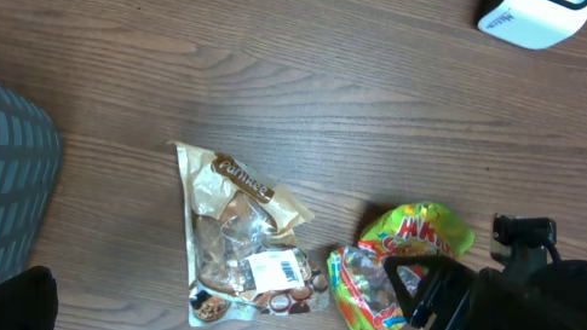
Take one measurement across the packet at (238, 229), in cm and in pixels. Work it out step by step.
True span ≈ 12.2 cm
Endpoints: (186, 234), (299, 224)
Apparent span = √((299 − 186)² + (234 − 224)²) = 113 px
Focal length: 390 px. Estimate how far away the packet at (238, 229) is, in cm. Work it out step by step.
Depth = focal length × true span / apparent span = 390 × 12.2 / 113 = 42.1 cm
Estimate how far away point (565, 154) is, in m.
0.467
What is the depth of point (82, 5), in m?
0.415
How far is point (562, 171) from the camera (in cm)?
46.6
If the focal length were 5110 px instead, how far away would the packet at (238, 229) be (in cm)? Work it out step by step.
Depth = focal length × true span / apparent span = 5110 × 12.2 / 113 = 551.7 cm
